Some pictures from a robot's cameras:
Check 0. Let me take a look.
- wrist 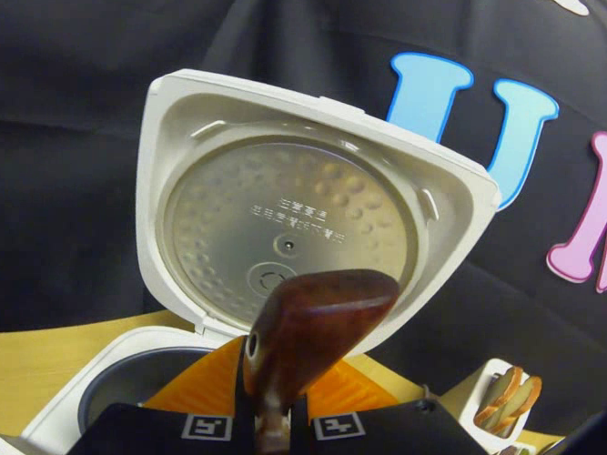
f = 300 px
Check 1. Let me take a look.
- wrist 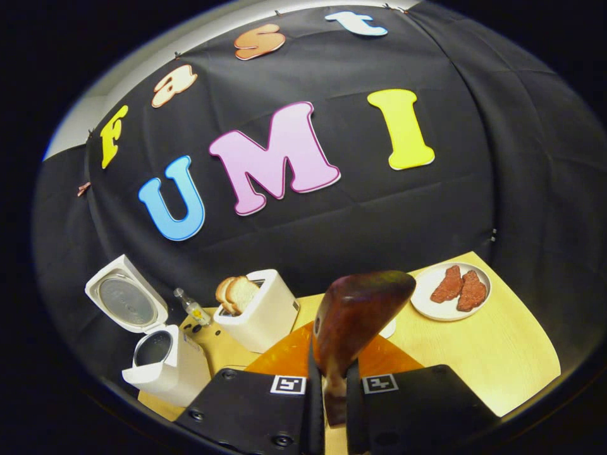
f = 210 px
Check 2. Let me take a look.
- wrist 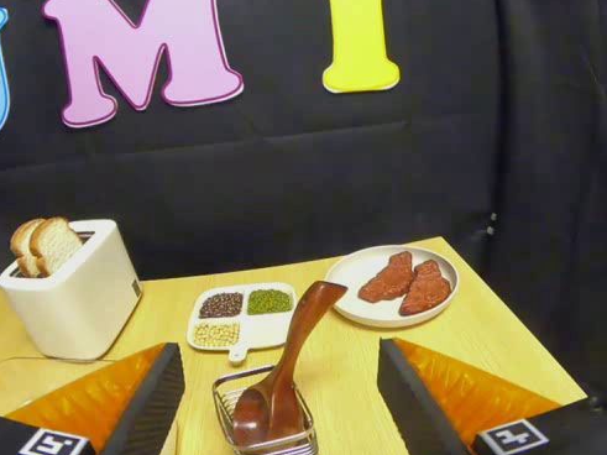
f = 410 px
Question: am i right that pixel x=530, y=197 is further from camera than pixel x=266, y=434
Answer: Yes

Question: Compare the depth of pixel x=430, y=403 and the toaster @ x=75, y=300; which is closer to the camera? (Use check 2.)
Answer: Pixel x=430, y=403 is in front.

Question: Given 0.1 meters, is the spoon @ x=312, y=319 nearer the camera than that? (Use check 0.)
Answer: Yes

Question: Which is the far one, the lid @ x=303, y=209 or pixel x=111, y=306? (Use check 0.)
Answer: Pixel x=111, y=306 is the more distant one.

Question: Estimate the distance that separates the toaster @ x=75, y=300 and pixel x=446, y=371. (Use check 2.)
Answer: Just about 0.470 meters.

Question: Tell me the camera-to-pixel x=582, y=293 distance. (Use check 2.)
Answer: Roughly 0.704 meters from the viewpoint.

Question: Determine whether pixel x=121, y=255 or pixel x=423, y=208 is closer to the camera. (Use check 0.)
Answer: It looks like pixel x=423, y=208 is nearer.

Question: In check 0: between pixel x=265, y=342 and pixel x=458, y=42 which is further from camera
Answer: Pixel x=458, y=42.

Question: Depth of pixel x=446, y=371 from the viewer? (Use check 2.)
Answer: Pixel x=446, y=371 sits about 0.119 meters away.

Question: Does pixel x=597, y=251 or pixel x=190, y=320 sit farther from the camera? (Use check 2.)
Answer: Pixel x=597, y=251 sits farther back.

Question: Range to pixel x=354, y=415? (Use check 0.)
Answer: Looks like 0.071 meters.

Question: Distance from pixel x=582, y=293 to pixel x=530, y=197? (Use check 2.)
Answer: Estimated: 0.287 meters.

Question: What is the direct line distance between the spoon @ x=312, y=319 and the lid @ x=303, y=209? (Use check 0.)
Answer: Close to 0.120 meters.

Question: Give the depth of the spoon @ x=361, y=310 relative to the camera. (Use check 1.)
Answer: About 0.064 meters from the camera.

